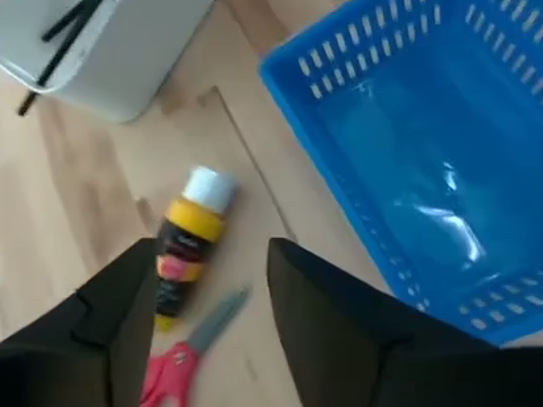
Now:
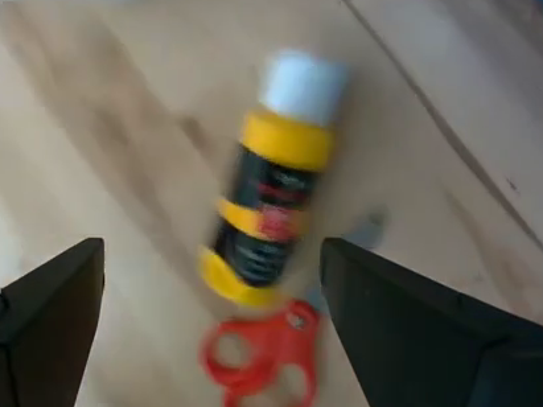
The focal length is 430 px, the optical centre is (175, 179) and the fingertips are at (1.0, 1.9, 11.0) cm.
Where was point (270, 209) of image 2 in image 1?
[172, 258]
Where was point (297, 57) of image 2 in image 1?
[207, 170]
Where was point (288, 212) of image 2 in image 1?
[185, 263]
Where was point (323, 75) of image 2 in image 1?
[220, 183]
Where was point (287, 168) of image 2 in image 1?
[190, 234]
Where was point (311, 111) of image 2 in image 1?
[210, 202]
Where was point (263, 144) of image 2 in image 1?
[178, 218]
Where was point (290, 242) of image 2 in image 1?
[187, 285]
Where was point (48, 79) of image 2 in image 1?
[60, 158]
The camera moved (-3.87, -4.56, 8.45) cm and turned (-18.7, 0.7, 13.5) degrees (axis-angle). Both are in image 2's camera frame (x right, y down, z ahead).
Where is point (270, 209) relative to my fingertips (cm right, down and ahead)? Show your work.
Same point in image 1: (172, 258)
Lens distortion: small
With the camera's turn undone = (172, 258) rotated by (18.7, -0.7, -13.5) degrees = (169, 117)
Shift in x = 169 − 270 = -101 px
Pixels from centre = 169 − 175 = -6 px
Depth = (focal length × move right − pixels from centre × move ahead) / shift = (430 × (-3.87) − (-6) × 8.45) / (-101) = (-1664.1 − (-50.7)) / (-101) = -1613.4 / (-101) = 16.0 cm
Right of the camera = (x − centre x) × depth / focal length = (270 − 175) × 16.0 / 430 = 3.5 cm
Down from the camera = (y − centre y) × depth / focal length = (209 − 179) × 16.0 / 430 = 1.1 cm
Offset = (right, down, depth) − fingertips = (3.5, 1.1, 16.0) − (1.0, 1.9, 11.0) = (2.5, -0.8, 5.0) cm
Between the fingers? no
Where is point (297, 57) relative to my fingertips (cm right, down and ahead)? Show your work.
Same point in image 1: (207, 170)
Lens distortion: small
With the camera's turn undone = (207, 170) rotated by (18.7, -0.7, -13.5) degrees = (183, 17)
Shift in x = 183 − 297 = -114 px
Pixels from centre = 183 − 175 = 8 px
Depth = (focal length × move right − pixels from centre × move ahead) / shift = (430 × (-3.87) − 8 × 8.45) / (-114) = (-1664.1 − 67.6) / (-114) = -1731.7 / (-114) = 15.2 cm
Right of the camera = (x − centre x) × depth / focal length = (297 − 175) × 15.2 / 430 = 4.3 cm
Down from the camera = (y − centre y) × depth / focal length = (57 − 179) × 15.2 / 430 = -4.3 cm
Offset = (right, down, depth) − fingertips = (4.3, -4.3, 15.2) − (1.0, 1.9, 11.0) = (3.3, -6.2, 4.2) cm
Between the fingers? no
